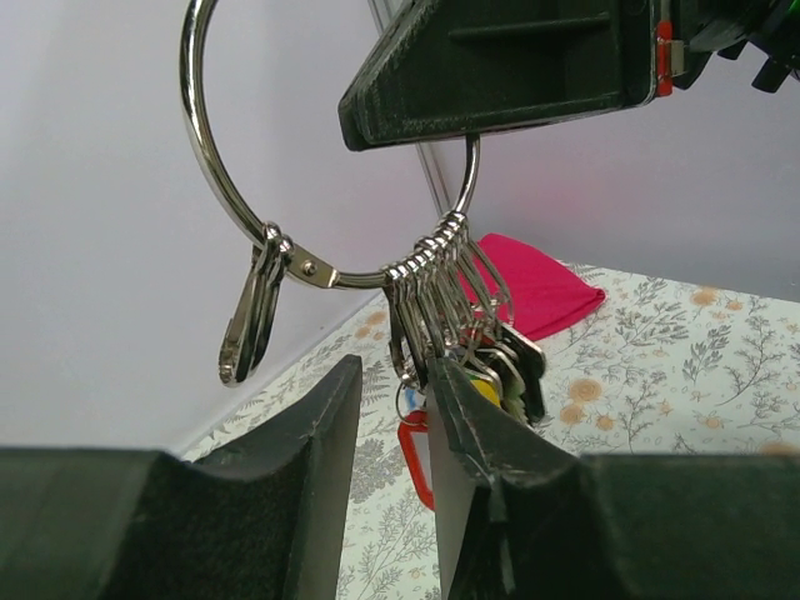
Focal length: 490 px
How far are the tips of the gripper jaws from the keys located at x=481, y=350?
approx. 0.028 m
